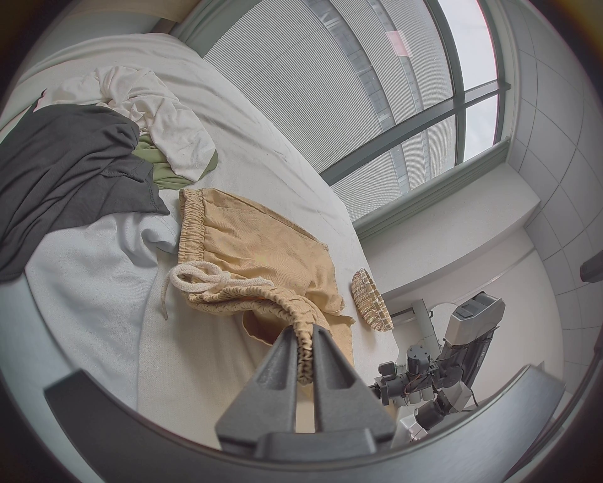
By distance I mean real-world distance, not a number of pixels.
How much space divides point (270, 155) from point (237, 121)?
0.562 feet

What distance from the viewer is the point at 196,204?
194 mm

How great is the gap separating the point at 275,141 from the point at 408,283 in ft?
6.486

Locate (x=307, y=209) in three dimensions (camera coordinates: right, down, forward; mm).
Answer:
(24, -125, 620)

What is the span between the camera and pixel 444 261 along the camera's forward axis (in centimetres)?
150.5

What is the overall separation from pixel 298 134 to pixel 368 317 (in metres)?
1.261

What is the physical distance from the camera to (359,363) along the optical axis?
1.339 feet

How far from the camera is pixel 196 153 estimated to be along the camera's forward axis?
0.236 metres

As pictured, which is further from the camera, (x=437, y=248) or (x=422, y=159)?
(x=437, y=248)

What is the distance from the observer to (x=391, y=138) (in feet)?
3.712

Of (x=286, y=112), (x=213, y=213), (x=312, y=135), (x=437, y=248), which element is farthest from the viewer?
(x=437, y=248)

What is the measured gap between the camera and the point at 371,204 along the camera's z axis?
69.72 inches

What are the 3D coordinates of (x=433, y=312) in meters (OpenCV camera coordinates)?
(1.933, 1.039, 1.855)

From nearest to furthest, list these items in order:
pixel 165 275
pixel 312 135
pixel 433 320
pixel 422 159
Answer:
pixel 165 275 < pixel 312 135 < pixel 422 159 < pixel 433 320

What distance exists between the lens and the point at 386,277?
186.3cm

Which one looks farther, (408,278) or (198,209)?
(408,278)

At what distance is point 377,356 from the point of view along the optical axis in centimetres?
54.3

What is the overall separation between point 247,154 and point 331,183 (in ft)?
3.744

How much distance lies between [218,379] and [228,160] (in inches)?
16.22

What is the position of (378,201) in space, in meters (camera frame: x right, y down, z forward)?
(0.894, -0.466, 1.736)

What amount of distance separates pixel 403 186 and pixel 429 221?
1.954 ft

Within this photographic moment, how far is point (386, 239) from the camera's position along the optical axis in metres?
1.973

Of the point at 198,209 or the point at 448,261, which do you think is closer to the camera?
the point at 198,209
